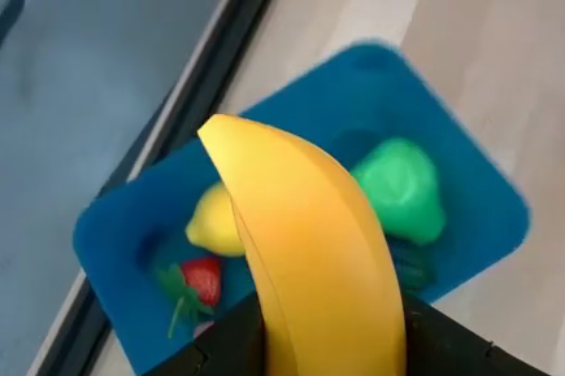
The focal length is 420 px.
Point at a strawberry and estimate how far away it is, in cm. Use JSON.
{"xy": [190, 280], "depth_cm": 22.7}
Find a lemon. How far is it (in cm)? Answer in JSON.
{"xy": [211, 228], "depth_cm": 22.1}
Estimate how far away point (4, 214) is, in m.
1.219
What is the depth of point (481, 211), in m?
0.208
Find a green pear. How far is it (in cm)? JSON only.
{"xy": [395, 174], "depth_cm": 20.9}
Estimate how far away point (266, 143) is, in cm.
8.9
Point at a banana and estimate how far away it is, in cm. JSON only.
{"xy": [305, 218], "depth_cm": 8.1}
